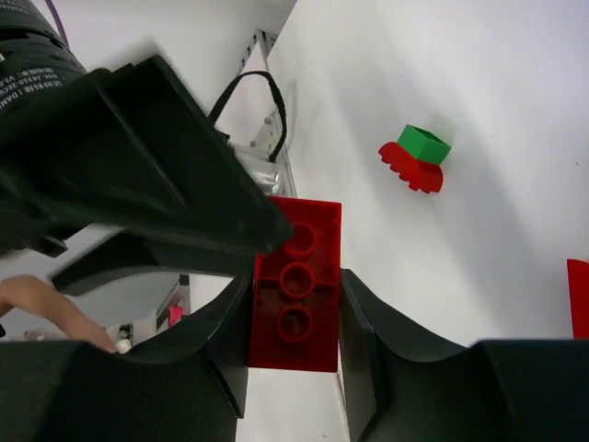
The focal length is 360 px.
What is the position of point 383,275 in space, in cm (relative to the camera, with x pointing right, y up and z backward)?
(8.3, -5.1, -36.9)

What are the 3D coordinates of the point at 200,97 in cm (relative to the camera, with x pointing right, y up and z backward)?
(-24.3, 30.8, -86.6)

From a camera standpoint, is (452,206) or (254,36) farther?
(254,36)

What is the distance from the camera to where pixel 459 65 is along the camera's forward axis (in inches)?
12.53

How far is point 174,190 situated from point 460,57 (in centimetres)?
30.6

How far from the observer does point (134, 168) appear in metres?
0.116

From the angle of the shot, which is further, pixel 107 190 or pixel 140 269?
pixel 140 269

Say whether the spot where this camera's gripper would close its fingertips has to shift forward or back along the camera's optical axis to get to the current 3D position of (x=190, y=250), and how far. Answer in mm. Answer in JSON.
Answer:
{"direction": "forward", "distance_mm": 42}

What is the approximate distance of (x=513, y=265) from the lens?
0.261 metres

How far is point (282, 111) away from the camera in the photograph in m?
0.556

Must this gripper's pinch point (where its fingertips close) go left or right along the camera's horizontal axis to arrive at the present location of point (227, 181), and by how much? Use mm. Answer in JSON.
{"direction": "left", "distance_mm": 21}

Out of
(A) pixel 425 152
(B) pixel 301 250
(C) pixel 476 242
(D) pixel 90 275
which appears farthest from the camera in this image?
(A) pixel 425 152

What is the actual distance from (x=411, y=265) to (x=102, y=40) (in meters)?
0.737

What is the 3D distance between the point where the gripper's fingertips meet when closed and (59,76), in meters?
0.132

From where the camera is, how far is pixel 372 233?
1.276ft

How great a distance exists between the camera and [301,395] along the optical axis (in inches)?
18.05

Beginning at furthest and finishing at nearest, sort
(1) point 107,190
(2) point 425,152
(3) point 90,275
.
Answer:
(2) point 425,152, (3) point 90,275, (1) point 107,190

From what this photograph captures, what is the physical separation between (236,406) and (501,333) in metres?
0.236

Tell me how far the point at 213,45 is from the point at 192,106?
29.05 inches

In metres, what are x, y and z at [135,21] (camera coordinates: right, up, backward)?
(-0.319, 0.392, -0.690)

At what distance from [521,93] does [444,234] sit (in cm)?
12.3

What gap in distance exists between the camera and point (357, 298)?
0.107 metres

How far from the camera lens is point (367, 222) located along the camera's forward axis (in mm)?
398

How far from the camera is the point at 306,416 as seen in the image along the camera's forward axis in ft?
1.454

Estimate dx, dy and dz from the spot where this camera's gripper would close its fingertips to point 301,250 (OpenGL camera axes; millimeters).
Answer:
(3, 12, 12)

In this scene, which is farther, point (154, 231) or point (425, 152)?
point (425, 152)

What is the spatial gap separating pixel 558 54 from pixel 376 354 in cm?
28.4
